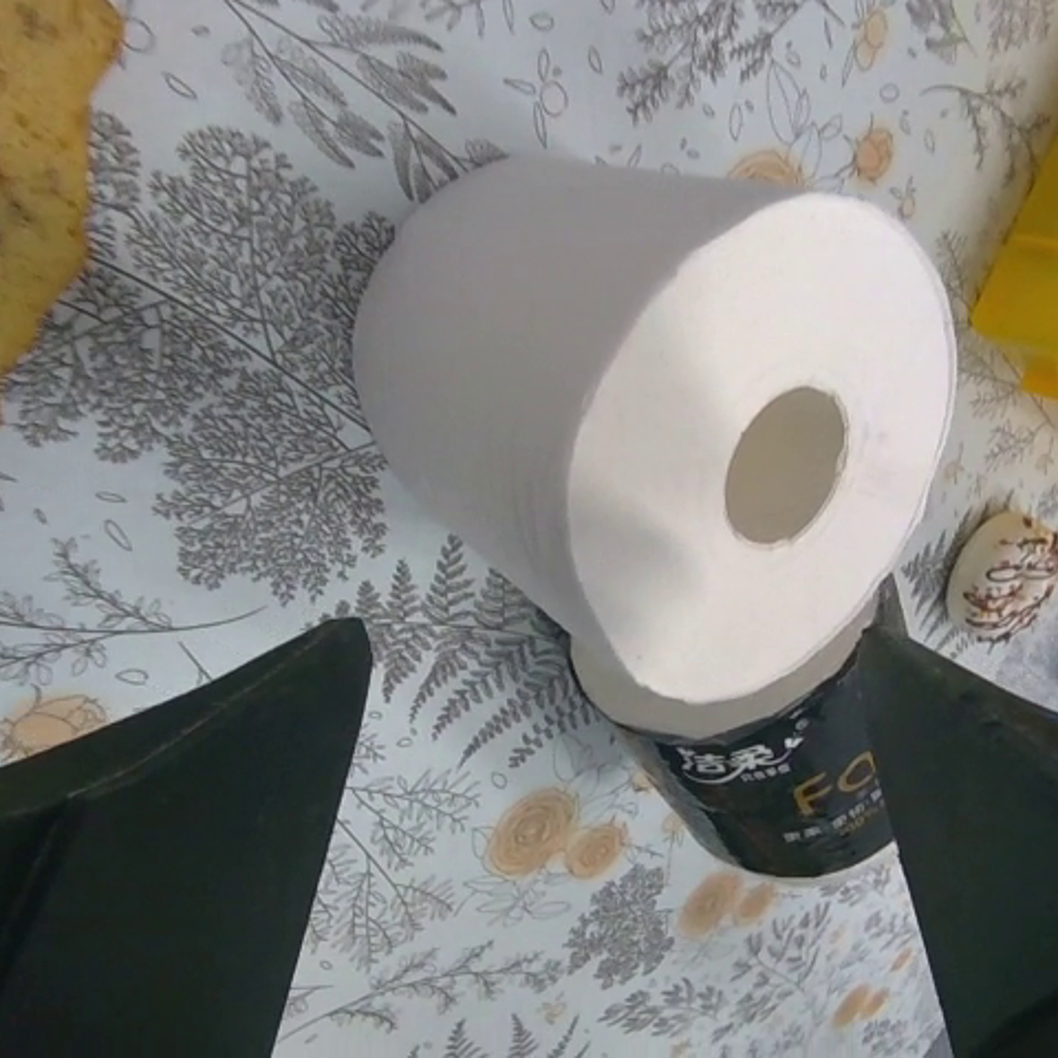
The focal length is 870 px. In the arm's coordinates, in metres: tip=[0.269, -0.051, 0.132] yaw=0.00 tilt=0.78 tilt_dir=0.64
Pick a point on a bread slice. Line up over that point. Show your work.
Bread slice: pixel (14, 65)
Where the gripper would land: (542, 594)
Error right in the image ~ -0.057 m
Error up in the image ~ 0.090 m
Image right, in the arm's axes = (cos(yaw), sin(yaw)) = (cos(0.00), sin(0.00)) = (1.000, 0.000)
Image up, in the arm's axes = (-sin(yaw), cos(yaw)) = (0.000, 1.000)
Move = error right * image right + error up * image up = -0.057 * (1.000, 0.000) + 0.090 * (0.000, 1.000) = (-0.057, 0.090) m
Target = tip + move = (0.269, -0.051) + (-0.057, 0.090) = (0.212, 0.039) m
Distance to move = sqrt((-0.057)**2 + 0.090**2) = 0.107 m
Lined up before moving (within 0.02 m)? 0.107 >= 0.02, so no
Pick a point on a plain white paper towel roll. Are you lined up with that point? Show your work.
Plain white paper towel roll: pixel (666, 391)
Where the gripper would land: (542, 594)
Error right in the image ~ 0.020 m
Error up in the image ~ 0.039 m
Image right, in the arm's axes = (cos(yaw), sin(yaw)) = (cos(0.00), sin(0.00)) = (1.000, 0.000)
Image up, in the arm's axes = (-sin(yaw), cos(yaw)) = (0.000, 1.000)
Move = error right * image right + error up * image up = 0.020 * (1.000, 0.000) + 0.039 * (0.000, 1.000) = (0.020, 0.039) m
Target = tip + move = (0.269, -0.051) + (0.020, 0.039) = (0.289, -0.012) m
Distance to move = sqrt(0.020**2 + 0.039**2) = 0.044 m
Lined up (within 0.02 m)? 0.044 >= 0.02, so no
